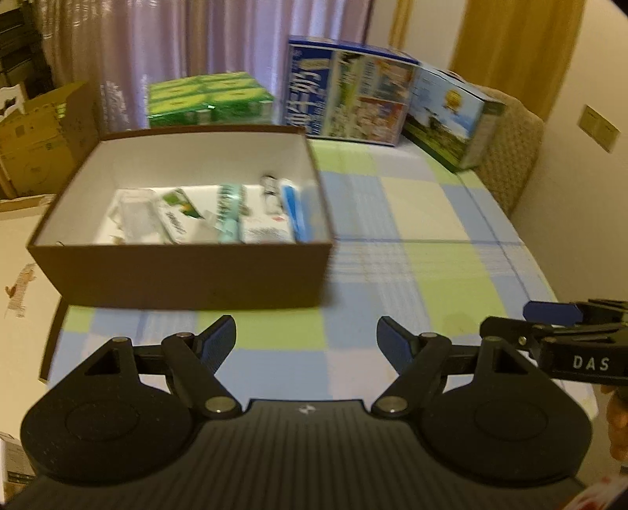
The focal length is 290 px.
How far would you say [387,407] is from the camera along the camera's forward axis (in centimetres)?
6.0

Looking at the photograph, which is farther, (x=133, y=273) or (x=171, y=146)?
(x=171, y=146)

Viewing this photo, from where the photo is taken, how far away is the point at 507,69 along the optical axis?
60.7cm

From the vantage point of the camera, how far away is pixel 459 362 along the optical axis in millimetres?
83

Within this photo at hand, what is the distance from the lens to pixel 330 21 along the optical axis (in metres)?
1.106

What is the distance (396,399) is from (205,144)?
1.505ft

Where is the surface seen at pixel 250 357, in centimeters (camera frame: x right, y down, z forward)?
(-6.5, 11.3, 29.8)

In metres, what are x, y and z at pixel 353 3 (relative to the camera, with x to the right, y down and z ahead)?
(0.212, -1.219, 1.027)

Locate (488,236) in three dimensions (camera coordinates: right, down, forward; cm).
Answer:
(34.9, -3.3, 49.7)

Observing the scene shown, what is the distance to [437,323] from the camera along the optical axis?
0.358 m

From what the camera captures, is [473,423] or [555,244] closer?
[473,423]

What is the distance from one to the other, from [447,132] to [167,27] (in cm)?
133.7

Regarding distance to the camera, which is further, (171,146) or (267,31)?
(267,31)

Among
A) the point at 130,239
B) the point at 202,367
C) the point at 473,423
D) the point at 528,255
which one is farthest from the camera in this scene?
the point at 528,255

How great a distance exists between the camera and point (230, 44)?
112.6 centimetres

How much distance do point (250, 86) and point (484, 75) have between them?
2.196 ft

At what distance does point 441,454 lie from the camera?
4.3cm

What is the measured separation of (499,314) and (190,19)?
1610 millimetres

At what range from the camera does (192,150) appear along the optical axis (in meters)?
0.428

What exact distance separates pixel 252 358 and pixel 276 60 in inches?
57.03

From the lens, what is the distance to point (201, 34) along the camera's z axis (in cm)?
104.6

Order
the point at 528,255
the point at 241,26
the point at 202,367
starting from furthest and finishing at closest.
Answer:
the point at 241,26, the point at 528,255, the point at 202,367

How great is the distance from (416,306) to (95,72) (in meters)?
1.727
